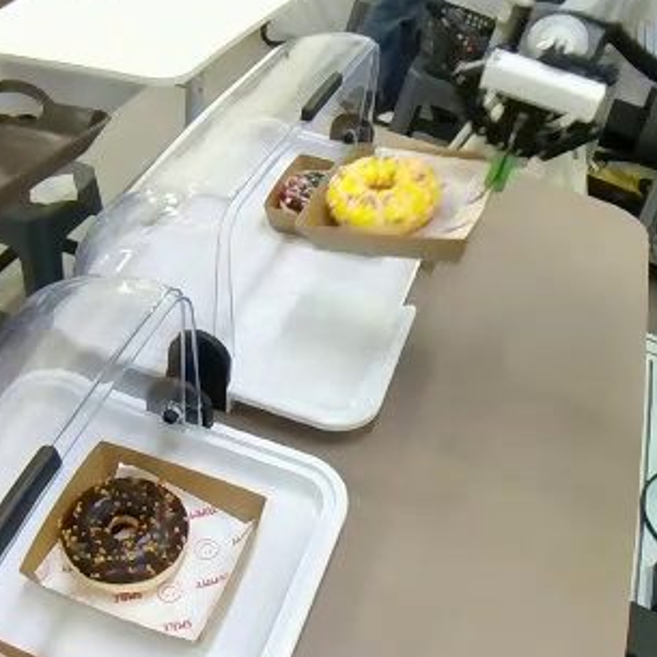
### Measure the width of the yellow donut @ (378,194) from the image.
That'd be about 0.092 m.

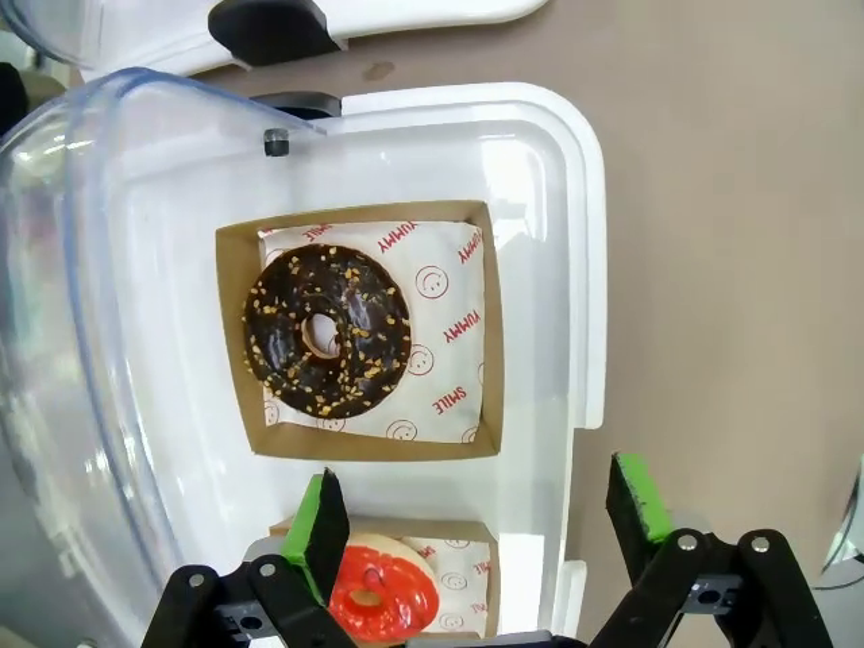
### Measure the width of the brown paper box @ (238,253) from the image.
That'd be about 0.149 m.

